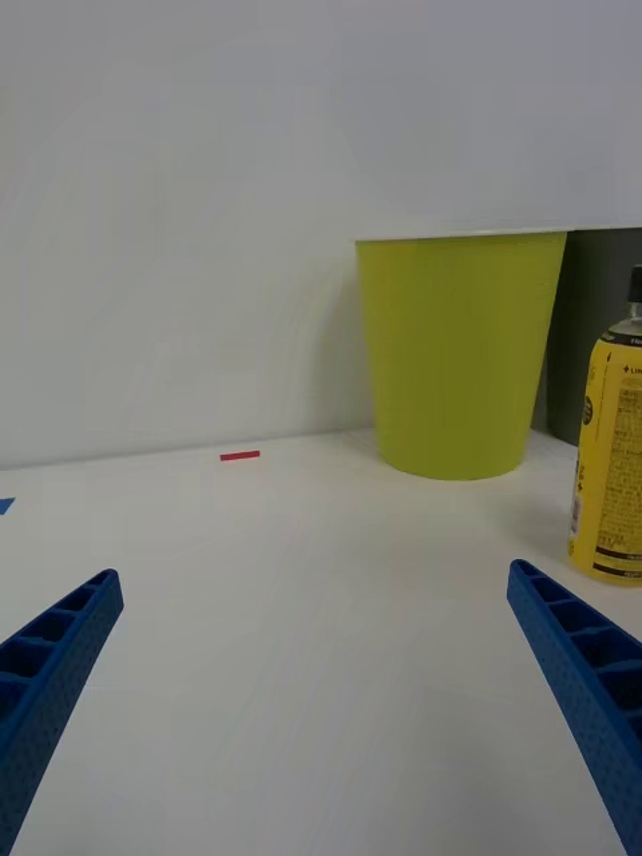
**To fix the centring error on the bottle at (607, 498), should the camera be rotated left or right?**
Right.

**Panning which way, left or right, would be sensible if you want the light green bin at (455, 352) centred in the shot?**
Right.

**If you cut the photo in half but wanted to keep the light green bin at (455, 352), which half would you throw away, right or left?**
Left.

